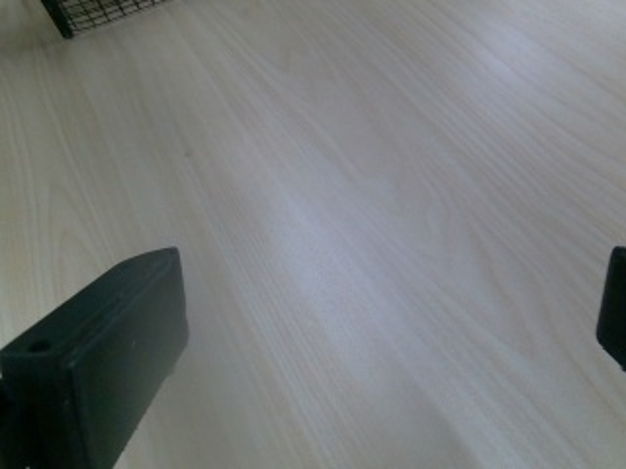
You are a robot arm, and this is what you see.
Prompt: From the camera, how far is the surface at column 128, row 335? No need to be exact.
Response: Roughly 3 inches from the viewpoint.

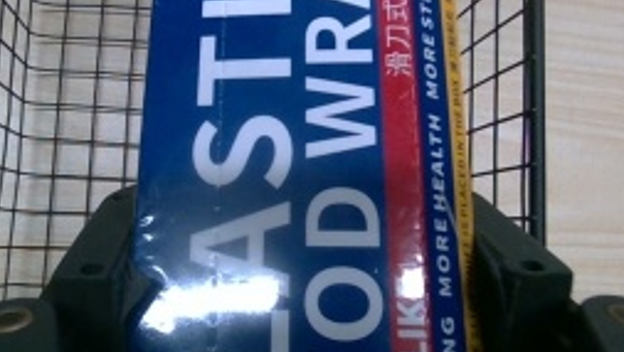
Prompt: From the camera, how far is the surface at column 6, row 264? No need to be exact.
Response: Roughly 7 inches from the viewpoint.

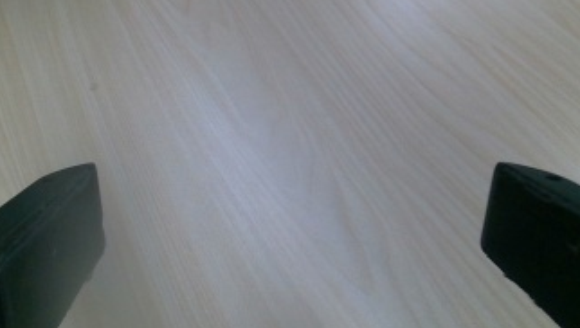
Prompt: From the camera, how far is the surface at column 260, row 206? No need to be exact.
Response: Roughly 9 inches from the viewpoint.

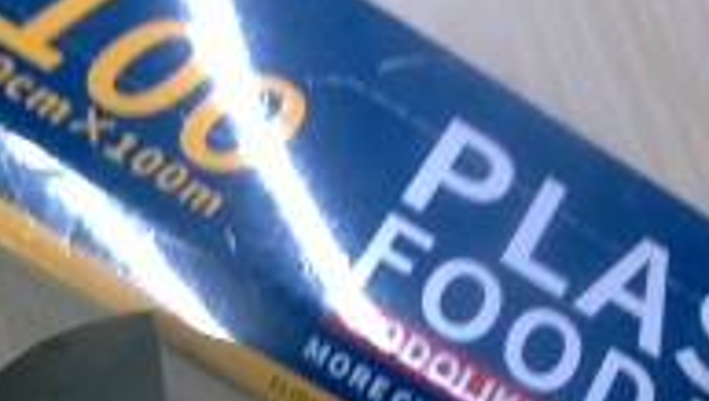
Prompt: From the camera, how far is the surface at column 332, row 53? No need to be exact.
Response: Roughly 4 inches from the viewpoint.

